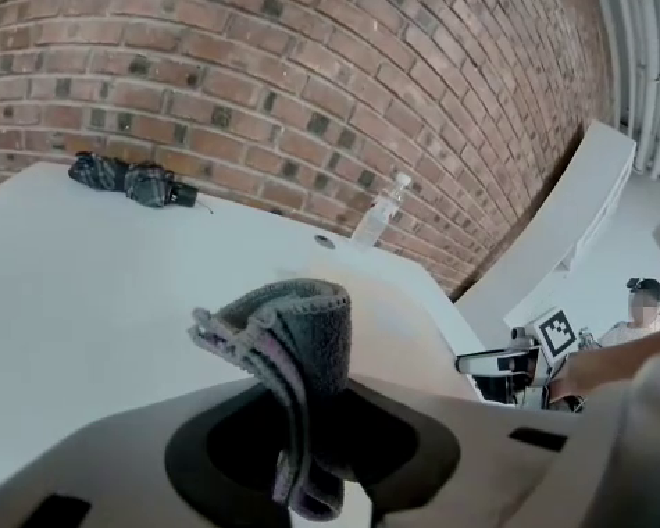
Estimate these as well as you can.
<question>Report the depth value at the grey cloth at [293, 332].</question>
<answer>2.8 inches</answer>
<question>More than 4 inches between the camera and the point at [168, 370]? Yes or no?</question>
<answer>Yes</answer>
<question>What depth does the camera see the point at [341, 84] at?</question>
<answer>14.5 inches</answer>
<question>What is the distance between the camera and the point at [170, 324]?</question>
<answer>7.2 inches</answer>
<question>Let me know whether the point at [393, 217] is farther from the camera than 50 inches. Yes or no?</question>
<answer>No</answer>
